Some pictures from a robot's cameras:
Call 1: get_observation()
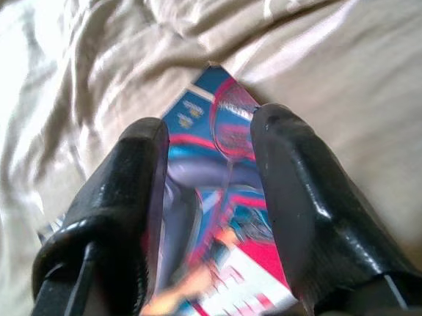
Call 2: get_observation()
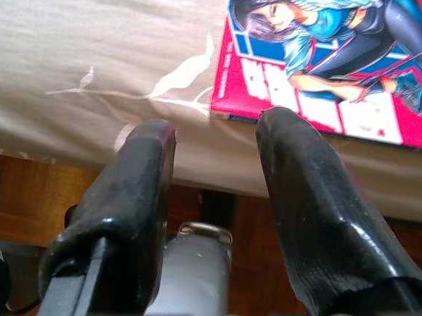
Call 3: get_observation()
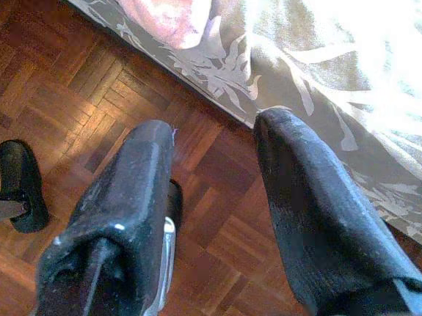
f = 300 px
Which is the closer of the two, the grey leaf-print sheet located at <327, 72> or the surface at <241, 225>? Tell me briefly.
Should be the grey leaf-print sheet located at <327, 72>.
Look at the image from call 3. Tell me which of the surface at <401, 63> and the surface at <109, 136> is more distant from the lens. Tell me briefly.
The surface at <109, 136> sits farther back.
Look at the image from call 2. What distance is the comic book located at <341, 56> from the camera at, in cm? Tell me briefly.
19.3 cm.
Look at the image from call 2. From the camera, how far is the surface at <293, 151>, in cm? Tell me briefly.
Roughly 7.0 cm.
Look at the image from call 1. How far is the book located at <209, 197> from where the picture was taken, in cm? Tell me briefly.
The book located at <209, 197> sits about 19.5 cm away.
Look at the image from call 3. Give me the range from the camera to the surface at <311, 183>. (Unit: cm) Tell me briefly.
I'd say 6.2 cm.
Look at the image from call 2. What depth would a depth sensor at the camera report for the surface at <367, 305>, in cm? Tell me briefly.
Roughly 6.3 cm.
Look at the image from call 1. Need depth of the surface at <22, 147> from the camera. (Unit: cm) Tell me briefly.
Its depth is about 33.1 cm.
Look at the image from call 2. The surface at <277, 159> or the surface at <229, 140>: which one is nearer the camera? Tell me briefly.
Going with the surface at <277, 159>.
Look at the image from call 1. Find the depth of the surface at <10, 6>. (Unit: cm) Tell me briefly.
Roughly 42.5 cm from the viewpoint.
